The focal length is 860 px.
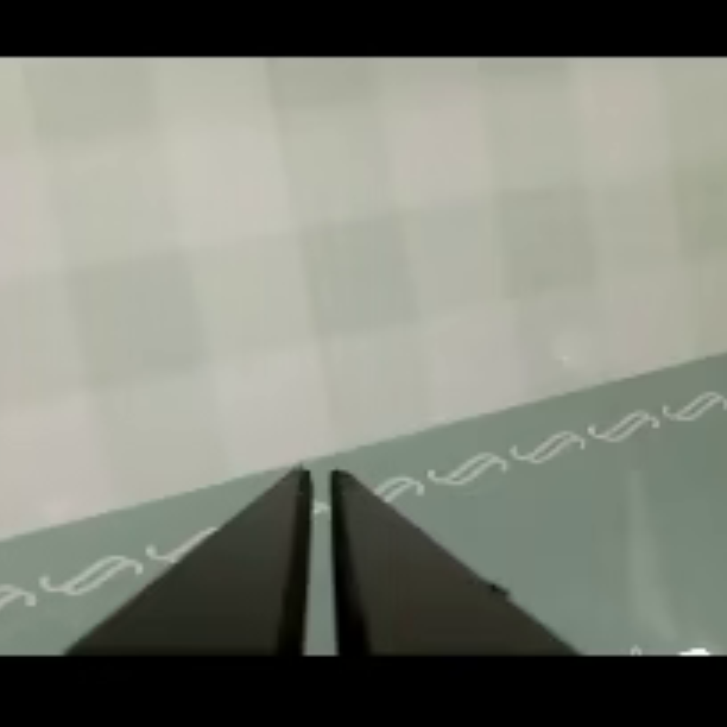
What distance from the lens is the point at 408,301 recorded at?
1.020ft

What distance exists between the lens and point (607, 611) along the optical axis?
0.344 meters

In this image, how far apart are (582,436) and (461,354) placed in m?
0.062

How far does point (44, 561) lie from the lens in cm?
27.3

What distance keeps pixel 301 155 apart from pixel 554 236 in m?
0.103

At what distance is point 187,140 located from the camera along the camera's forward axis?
0.281 meters

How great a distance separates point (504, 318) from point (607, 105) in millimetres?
93

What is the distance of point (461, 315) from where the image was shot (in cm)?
31.8

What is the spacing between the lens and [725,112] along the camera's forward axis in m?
0.352

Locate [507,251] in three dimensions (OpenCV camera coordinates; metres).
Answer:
(0.054, -0.042, 0.323)

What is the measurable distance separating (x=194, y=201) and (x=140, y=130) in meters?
0.028

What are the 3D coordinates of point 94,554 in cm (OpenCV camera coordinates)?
(-8.8, 6.3, 27.8)

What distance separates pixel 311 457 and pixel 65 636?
100mm

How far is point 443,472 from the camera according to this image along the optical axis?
31.9 cm

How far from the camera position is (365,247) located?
0.998 feet

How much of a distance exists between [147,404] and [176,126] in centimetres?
9.2

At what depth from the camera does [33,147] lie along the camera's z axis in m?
0.266

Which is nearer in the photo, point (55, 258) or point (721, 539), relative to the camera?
point (55, 258)

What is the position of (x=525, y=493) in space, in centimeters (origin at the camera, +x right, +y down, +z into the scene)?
(6.2, 5.0, 33.0)
